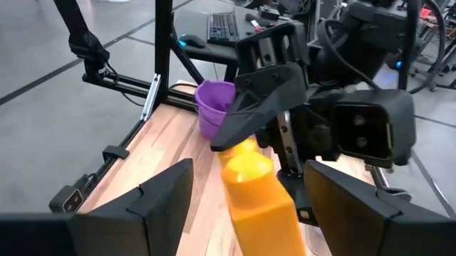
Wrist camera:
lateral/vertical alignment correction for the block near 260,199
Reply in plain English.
4 millimetres to the right and 13 millimetres down to line up with the block near 260,199.
